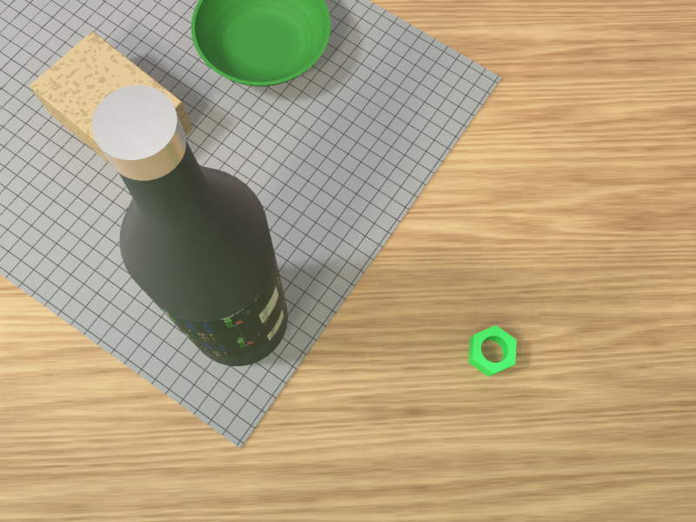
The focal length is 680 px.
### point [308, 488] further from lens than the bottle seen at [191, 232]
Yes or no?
Yes

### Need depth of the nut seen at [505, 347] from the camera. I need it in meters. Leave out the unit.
0.519

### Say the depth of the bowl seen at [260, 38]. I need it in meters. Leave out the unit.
0.603

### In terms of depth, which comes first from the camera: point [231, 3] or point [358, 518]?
point [358, 518]

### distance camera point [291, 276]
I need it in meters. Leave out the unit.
0.541

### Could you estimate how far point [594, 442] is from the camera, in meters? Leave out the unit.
0.510

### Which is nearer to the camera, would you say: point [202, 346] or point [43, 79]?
point [202, 346]

